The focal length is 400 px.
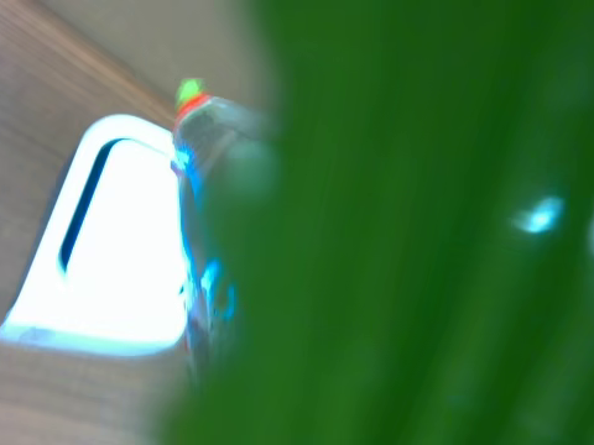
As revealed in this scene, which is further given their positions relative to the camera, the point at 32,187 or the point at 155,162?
the point at 32,187

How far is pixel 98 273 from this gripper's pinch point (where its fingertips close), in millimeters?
145

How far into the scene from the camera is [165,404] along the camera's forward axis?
0.916ft

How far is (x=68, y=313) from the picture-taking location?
0.634 ft

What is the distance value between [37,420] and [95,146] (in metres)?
0.16

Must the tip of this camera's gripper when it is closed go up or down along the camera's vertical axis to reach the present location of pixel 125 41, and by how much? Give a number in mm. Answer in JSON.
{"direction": "up", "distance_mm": 164}

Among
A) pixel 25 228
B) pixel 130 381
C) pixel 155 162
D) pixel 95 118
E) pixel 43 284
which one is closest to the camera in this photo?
pixel 43 284

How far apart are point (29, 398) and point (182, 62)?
0.24 metres

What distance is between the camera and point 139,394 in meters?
0.27

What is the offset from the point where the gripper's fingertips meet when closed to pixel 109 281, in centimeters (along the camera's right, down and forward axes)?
(-9.5, -0.4, 10.9)

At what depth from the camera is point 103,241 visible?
0.20 m

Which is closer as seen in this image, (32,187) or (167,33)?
(32,187)

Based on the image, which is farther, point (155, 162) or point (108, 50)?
point (108, 50)

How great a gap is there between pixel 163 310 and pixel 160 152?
8.9 cm

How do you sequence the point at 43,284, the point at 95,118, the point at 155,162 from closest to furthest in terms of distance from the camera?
the point at 43,284 → the point at 155,162 → the point at 95,118

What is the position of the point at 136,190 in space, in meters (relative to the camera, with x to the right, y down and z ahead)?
(-0.084, -0.017, 0.209)

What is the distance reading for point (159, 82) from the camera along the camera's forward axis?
30.9 centimetres

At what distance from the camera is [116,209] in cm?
20.4

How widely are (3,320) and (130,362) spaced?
3.18 inches

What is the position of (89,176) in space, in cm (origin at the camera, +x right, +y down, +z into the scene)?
(-10.2, -2.3, 19.5)

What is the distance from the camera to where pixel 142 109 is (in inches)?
12.41

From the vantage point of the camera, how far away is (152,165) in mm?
215

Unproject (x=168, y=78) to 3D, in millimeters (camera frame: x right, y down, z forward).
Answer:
(-98, -110, 304)

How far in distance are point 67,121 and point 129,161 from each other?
10.4cm

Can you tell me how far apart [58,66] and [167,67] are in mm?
74

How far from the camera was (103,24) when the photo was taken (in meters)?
0.27
